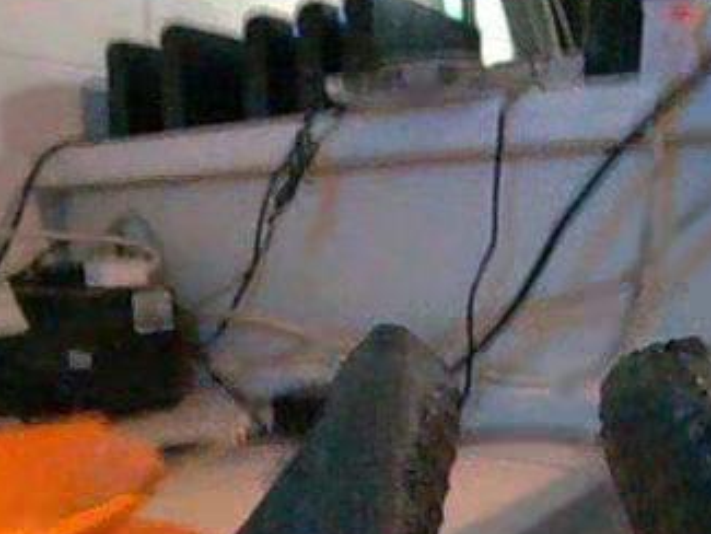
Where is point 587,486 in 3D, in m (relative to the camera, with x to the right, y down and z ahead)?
(0.131, 0.124, 0.481)

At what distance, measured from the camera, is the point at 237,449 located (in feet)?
2.00

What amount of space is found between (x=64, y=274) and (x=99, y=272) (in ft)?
0.12

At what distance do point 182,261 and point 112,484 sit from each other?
1.465ft

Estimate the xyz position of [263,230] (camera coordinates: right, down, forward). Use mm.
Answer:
(-72, -29, 736)

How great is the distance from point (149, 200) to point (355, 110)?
268 millimetres

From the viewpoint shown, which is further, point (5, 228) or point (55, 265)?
point (5, 228)

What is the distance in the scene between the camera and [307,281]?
70.5cm

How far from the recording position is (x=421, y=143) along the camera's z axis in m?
0.62

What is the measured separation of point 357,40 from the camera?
2.366 ft

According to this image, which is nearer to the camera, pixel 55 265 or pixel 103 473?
pixel 103 473

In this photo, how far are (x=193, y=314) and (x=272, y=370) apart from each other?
0.335 ft

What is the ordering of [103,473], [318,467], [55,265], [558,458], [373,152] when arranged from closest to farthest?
1. [318,467]
2. [103,473]
3. [558,458]
4. [373,152]
5. [55,265]

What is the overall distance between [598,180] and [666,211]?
5.8 centimetres

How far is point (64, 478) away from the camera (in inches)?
16.05

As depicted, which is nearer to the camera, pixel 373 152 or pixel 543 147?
pixel 543 147

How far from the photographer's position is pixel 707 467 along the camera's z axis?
70 millimetres

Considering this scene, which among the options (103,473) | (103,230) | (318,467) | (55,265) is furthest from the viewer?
(103,230)

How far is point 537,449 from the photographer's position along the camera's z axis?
549 mm

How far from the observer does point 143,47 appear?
91.0 cm

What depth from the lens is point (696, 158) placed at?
491mm

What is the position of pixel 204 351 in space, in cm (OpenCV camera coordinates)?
(-12.6, 7.2, 77.2)

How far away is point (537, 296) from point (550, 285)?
0.038ft
